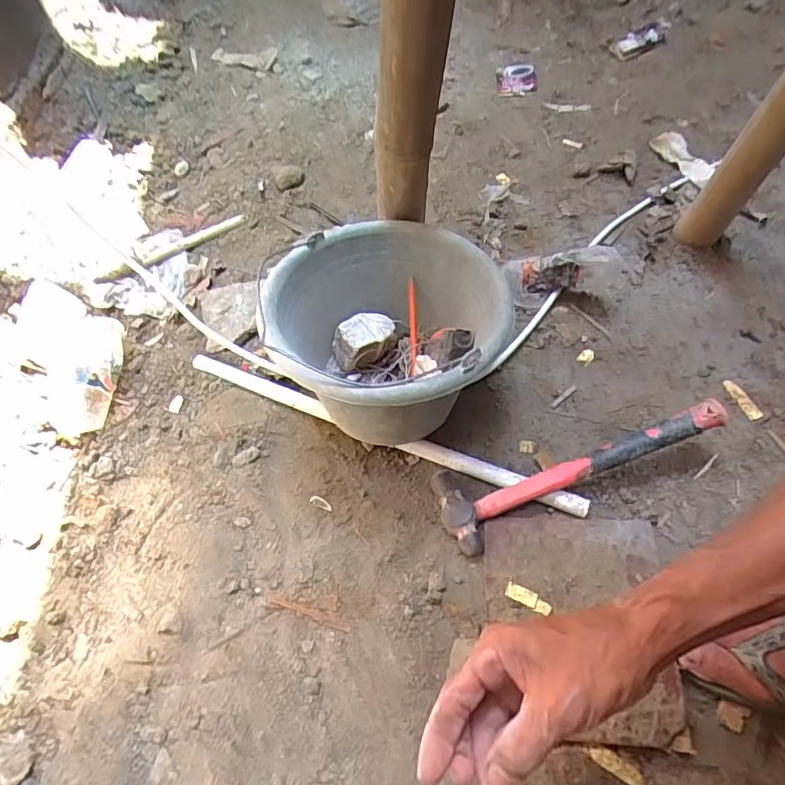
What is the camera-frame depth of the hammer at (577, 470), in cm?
60.7
